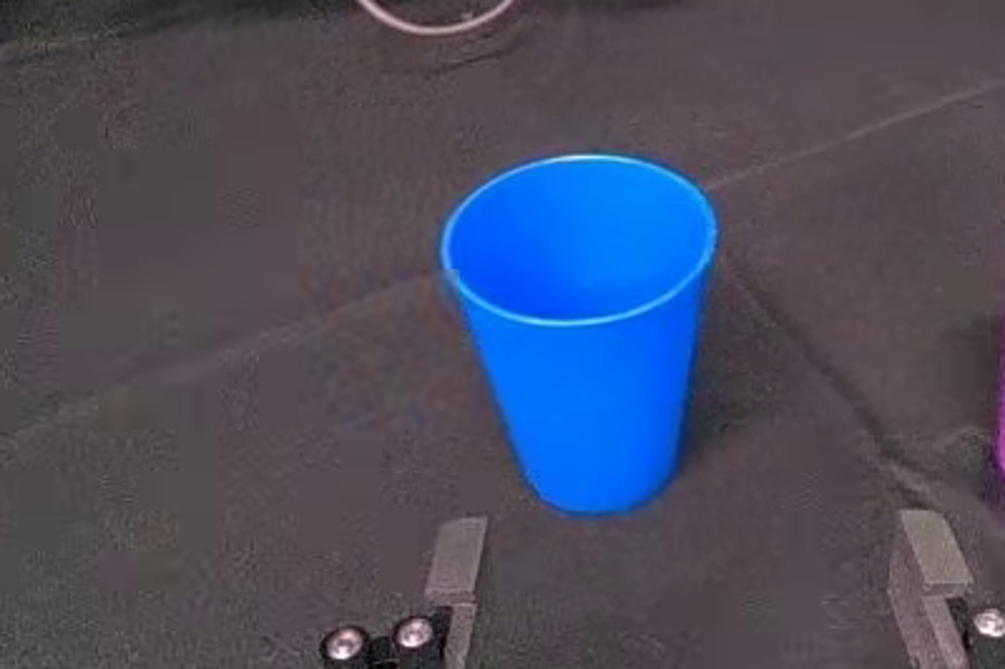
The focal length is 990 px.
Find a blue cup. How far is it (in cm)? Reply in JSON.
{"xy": [579, 255], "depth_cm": 27.3}
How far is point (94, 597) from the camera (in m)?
0.26
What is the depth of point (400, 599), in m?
0.25
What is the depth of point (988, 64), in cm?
44.6
